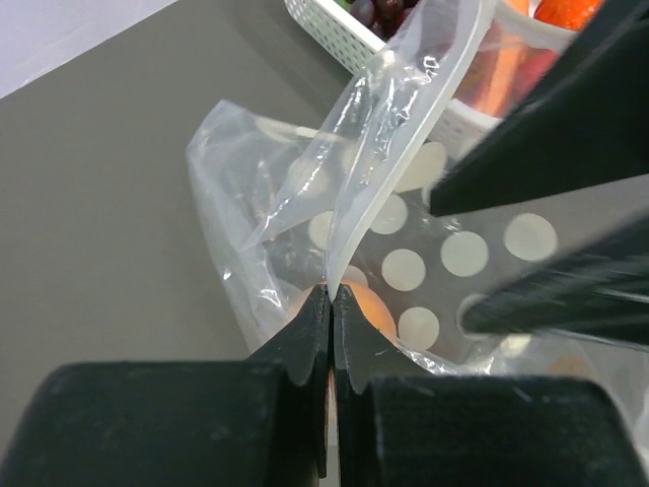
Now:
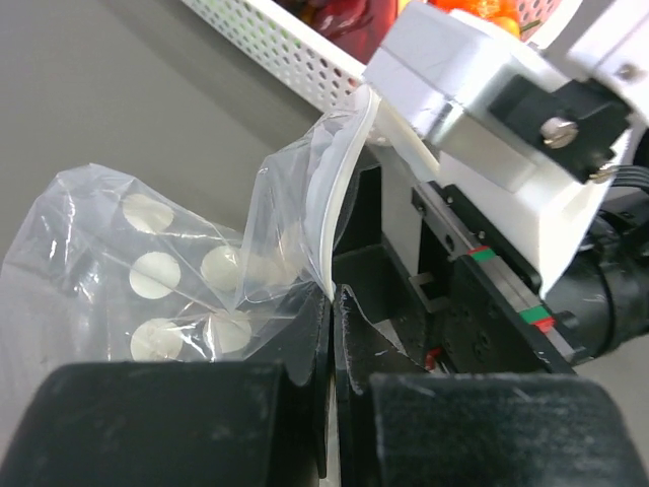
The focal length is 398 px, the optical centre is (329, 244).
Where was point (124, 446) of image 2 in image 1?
on the gripper
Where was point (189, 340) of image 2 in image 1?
hidden
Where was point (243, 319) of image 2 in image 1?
hidden
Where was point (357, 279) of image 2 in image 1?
moved
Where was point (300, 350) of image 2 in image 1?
on the gripper
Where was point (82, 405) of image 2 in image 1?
on the gripper
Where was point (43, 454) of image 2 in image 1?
on the gripper
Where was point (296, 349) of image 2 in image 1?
on the gripper
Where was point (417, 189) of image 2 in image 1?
moved
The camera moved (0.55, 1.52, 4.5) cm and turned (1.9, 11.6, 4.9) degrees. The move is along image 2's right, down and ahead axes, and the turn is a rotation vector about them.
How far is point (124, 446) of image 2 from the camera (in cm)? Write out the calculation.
In image 1: it moves with the camera, so can't triangulate
Depth ≈ 3.0 cm
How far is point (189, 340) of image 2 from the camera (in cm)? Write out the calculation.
In image 1: hidden, so can't triangulate
Depth ≈ 24.4 cm
